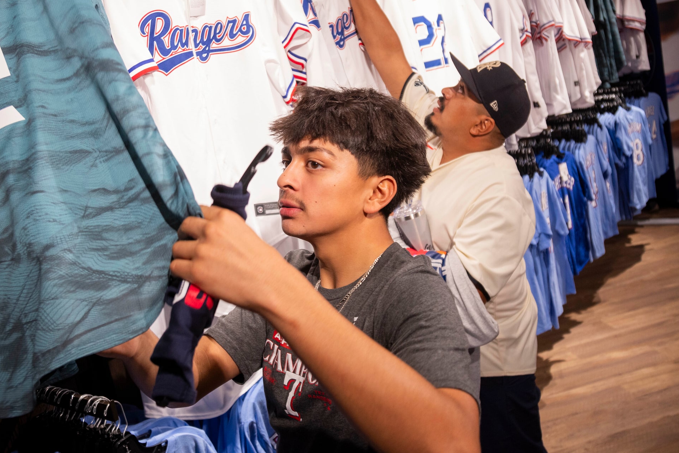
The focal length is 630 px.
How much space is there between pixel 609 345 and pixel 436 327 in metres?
3.37

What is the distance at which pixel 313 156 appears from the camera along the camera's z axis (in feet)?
4.18

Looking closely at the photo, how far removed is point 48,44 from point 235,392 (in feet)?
3.73

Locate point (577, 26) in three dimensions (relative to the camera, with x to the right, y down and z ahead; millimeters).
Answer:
(1565, -1326, 4295)

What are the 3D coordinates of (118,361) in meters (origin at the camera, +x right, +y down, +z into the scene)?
(-0.80, 0.49, 2.24)

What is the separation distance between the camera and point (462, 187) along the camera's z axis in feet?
6.64

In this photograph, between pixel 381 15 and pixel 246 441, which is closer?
pixel 246 441

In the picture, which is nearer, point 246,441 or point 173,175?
point 173,175

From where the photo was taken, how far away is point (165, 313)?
1.64 m

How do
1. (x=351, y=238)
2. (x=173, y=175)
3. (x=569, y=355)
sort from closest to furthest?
(x=173, y=175) → (x=351, y=238) → (x=569, y=355)

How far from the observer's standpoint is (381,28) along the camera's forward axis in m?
2.38

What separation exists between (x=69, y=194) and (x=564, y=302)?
3380 millimetres

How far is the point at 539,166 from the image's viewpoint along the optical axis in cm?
388

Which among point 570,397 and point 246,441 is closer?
point 246,441

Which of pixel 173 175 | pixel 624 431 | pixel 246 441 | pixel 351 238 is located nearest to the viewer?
pixel 173 175

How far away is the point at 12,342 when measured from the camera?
3.34 ft

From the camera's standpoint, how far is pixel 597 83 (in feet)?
14.9

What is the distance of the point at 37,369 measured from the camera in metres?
0.95

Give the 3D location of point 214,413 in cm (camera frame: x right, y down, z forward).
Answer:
(-36, 54, 182)

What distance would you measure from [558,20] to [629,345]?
6.71 ft

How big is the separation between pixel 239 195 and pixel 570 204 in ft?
11.8

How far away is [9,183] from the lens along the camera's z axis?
1.02 meters

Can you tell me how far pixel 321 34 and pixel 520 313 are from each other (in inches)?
44.8
